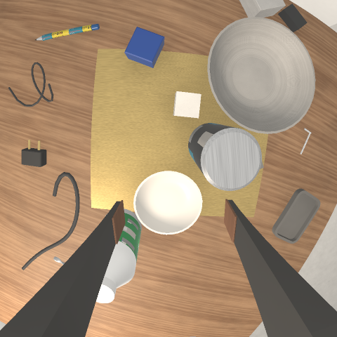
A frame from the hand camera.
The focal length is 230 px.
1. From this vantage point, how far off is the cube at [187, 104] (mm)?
around 299 millimetres
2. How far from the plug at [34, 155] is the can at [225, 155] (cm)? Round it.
around 28 centimetres
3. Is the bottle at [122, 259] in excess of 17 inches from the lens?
no
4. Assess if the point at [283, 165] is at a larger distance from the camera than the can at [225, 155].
yes
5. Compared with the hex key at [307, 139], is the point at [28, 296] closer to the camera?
no
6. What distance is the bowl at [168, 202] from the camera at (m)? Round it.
around 0.36 metres
